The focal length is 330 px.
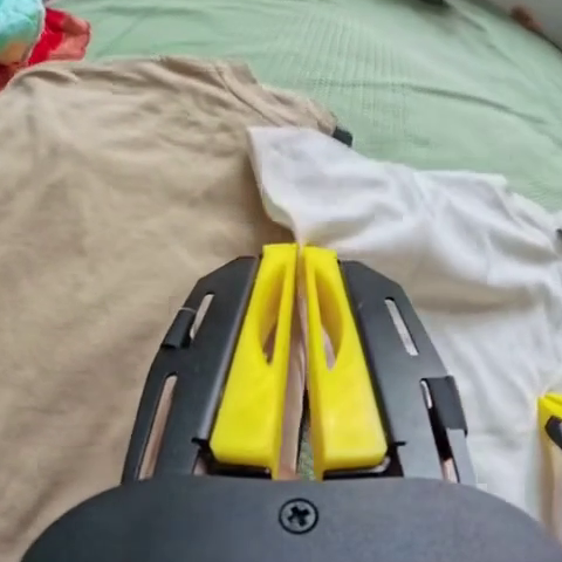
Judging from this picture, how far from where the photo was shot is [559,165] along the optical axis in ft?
1.51

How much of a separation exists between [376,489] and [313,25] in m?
0.68

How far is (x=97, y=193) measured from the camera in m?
0.19

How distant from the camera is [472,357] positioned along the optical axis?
292mm

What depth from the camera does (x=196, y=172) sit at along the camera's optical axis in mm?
229

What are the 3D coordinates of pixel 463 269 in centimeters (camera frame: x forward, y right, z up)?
(31.1, 19.0, 1.0)

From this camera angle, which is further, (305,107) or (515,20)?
(515,20)

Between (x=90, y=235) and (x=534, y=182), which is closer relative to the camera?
(x=90, y=235)

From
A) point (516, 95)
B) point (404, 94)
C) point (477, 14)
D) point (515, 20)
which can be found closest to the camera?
point (404, 94)

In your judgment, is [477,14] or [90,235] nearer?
[90,235]

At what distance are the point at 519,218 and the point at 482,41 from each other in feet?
2.46

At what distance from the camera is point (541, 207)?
381 millimetres

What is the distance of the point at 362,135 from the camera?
1.237ft

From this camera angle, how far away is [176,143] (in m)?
0.23

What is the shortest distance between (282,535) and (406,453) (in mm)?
32

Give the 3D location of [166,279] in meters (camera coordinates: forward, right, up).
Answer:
(0.202, -0.072, 0.001)

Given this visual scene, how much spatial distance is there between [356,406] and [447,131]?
48.4cm

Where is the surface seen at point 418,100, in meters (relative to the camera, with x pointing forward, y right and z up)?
(0.438, 0.212, 0.282)

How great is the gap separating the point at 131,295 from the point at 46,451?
109 mm

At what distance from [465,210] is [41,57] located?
65.5cm

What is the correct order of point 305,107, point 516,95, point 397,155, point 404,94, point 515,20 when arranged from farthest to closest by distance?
1. point 515,20
2. point 516,95
3. point 404,94
4. point 397,155
5. point 305,107

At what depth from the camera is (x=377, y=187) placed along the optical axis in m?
0.28

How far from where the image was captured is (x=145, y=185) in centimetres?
21.1
